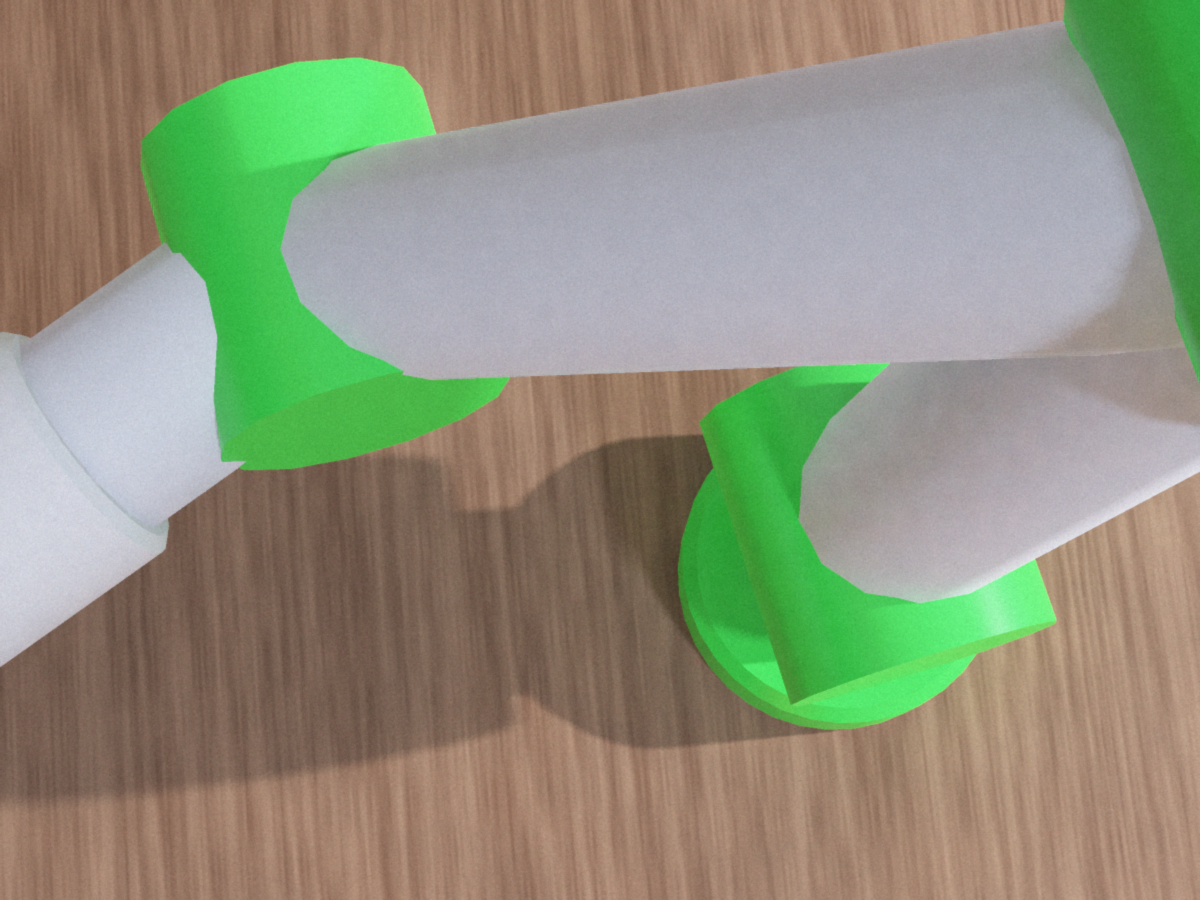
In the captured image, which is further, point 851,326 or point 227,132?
point 227,132

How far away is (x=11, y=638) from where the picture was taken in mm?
490

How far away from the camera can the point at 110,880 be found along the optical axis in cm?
61.2

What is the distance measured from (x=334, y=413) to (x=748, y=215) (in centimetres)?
15.4

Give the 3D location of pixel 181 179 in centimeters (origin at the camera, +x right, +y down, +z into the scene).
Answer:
(-9.8, -6.4, 47.8)

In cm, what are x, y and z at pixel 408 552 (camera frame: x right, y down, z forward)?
(-5.9, 3.2, 63.3)

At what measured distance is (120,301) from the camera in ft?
1.579

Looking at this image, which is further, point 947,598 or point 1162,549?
point 1162,549

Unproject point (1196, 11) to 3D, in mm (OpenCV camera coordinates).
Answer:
(82, -60, 281)

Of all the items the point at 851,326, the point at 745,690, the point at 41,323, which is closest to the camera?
the point at 851,326

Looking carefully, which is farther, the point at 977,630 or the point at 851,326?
the point at 977,630

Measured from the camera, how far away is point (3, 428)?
0.470 meters

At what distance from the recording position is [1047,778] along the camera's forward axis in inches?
24.43

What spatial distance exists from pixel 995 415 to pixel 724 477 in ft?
0.499

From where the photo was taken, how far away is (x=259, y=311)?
1.526ft

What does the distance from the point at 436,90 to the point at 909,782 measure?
26.7 centimetres

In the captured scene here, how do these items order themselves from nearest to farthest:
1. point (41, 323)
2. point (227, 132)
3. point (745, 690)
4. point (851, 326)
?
point (851, 326), point (227, 132), point (745, 690), point (41, 323)

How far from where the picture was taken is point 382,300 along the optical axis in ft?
1.445

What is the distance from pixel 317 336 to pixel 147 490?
0.200 feet

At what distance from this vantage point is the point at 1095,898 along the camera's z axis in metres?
0.613

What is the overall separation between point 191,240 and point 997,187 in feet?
0.737

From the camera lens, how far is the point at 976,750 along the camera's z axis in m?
0.622

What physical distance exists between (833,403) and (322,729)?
208 millimetres
